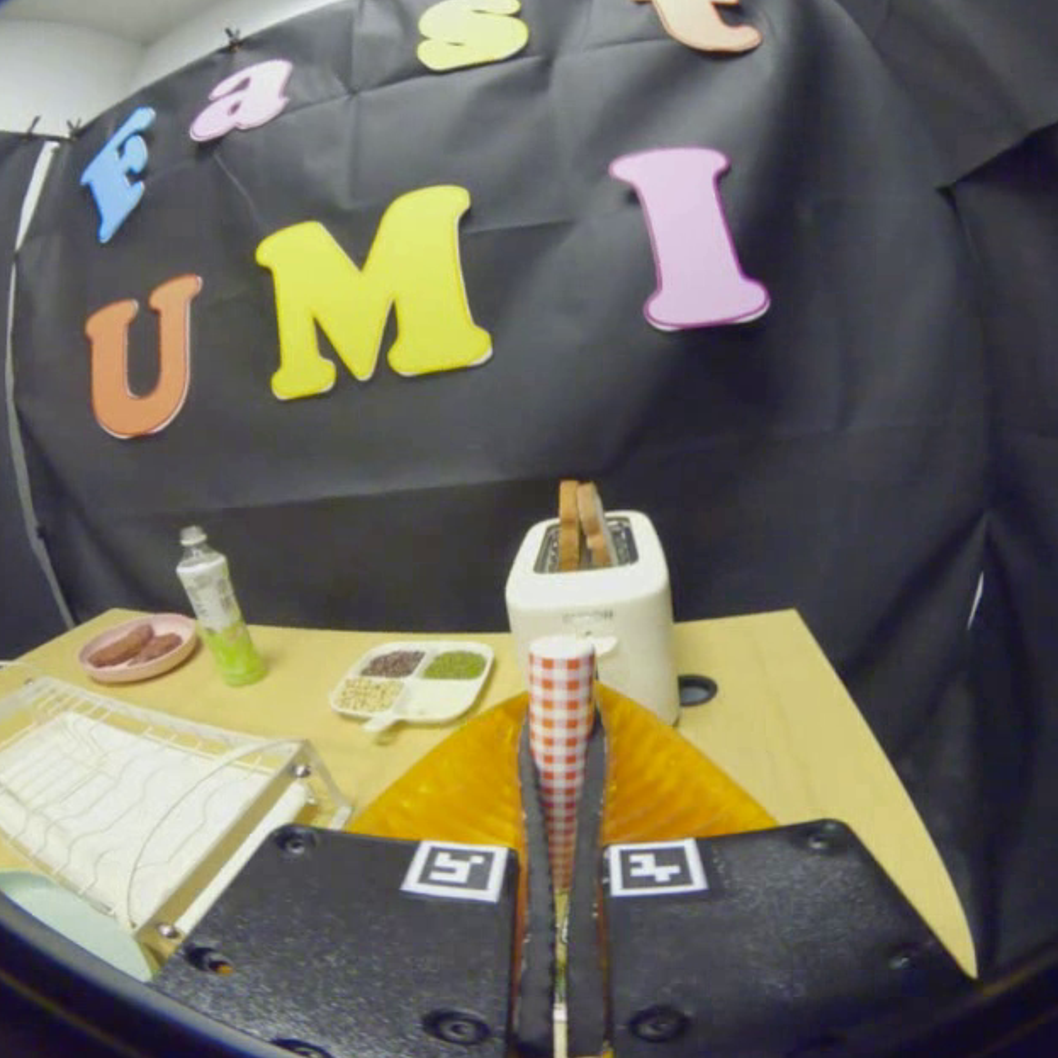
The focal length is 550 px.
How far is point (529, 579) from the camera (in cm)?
39.9
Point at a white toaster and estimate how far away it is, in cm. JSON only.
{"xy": [605, 605], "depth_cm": 35.9}
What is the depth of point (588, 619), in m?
0.361
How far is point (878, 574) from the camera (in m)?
0.693
